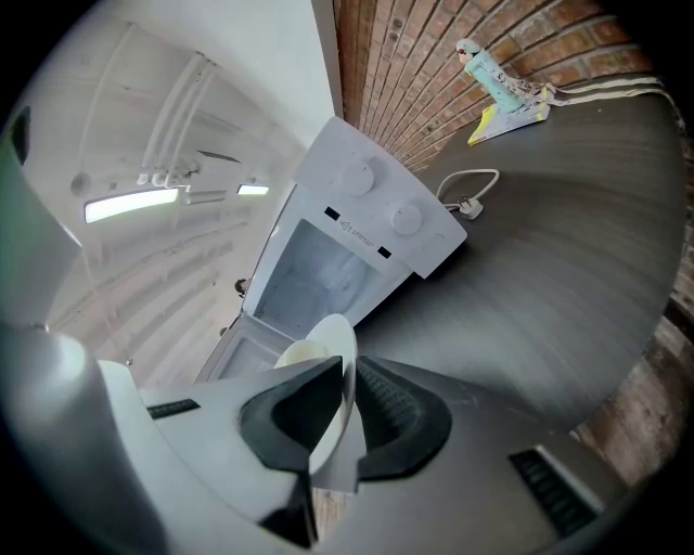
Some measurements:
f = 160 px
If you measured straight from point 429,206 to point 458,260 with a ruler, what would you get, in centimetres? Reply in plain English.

Measured point to point, point 429,206 and point 458,260 are 9.9 cm apart.

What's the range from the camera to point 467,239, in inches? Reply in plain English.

Seen from the camera, point 467,239 lies at a depth of 8.9 in.

